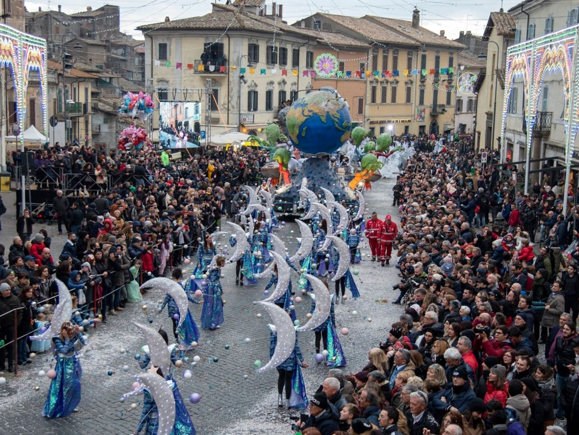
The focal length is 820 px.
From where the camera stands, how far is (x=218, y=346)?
44.3 ft

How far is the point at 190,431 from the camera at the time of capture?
9513mm

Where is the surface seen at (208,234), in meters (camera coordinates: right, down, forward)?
(-1.70, 0.35, 17.11)

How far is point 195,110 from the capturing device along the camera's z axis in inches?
1663

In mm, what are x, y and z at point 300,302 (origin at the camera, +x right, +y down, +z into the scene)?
(211, 1684, 16407)

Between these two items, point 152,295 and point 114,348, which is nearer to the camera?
point 114,348

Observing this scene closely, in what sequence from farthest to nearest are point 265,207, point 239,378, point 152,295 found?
point 265,207 > point 152,295 > point 239,378

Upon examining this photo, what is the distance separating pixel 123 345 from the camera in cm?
1334

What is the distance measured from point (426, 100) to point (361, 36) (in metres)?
12.7

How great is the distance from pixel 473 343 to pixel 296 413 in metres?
2.43

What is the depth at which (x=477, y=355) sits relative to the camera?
10.5 metres

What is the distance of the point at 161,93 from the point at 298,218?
25101 mm

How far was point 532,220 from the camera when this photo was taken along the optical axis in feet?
73.1

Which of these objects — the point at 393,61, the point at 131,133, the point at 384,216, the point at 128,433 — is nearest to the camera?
the point at 128,433

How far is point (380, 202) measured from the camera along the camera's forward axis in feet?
108

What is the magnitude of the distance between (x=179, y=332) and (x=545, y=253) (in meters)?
6.85

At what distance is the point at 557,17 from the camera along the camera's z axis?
34.3m

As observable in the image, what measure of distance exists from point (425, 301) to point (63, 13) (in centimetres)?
4746

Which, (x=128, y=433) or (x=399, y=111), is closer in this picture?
(x=128, y=433)

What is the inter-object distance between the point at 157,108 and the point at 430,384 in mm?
38521

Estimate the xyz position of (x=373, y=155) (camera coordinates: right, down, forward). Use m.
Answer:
(2.90, -2.14, 28.51)

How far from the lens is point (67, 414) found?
10448mm
